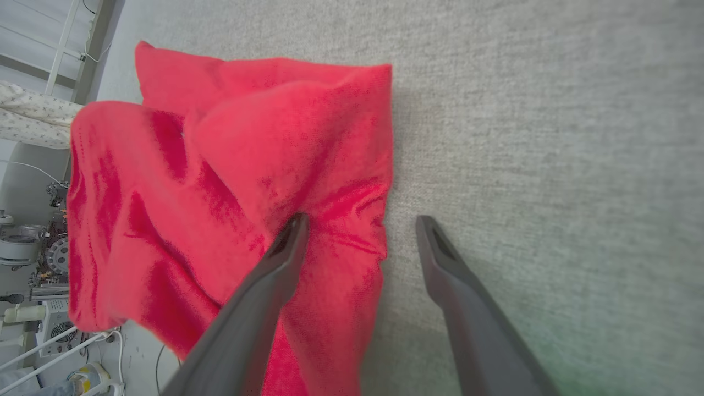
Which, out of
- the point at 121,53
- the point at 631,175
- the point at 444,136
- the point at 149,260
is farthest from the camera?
the point at 121,53

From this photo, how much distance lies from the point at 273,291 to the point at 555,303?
0.261ft

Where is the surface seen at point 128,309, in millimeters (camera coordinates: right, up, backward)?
(-105, -53, -124)

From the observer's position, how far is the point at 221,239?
12.3 centimetres

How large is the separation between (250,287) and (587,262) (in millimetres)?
91

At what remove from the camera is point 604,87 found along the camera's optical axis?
0.068 metres

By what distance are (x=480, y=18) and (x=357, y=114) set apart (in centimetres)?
5.0

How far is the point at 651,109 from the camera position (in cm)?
6.3

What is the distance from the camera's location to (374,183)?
0.327 ft

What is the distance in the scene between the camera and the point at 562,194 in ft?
0.242

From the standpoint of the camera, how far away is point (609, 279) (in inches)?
2.69

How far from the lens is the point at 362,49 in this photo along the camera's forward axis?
0.360 feet

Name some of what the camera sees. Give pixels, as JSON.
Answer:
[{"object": "red cloth", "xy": [219, 192]}]

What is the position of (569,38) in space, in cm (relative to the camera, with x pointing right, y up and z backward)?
(6.1, 4.4, -7.3)

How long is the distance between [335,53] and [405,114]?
4.6 centimetres

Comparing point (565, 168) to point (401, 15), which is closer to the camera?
point (565, 168)

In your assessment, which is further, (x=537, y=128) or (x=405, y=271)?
(x=405, y=271)

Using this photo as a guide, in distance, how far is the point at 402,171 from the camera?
100 millimetres
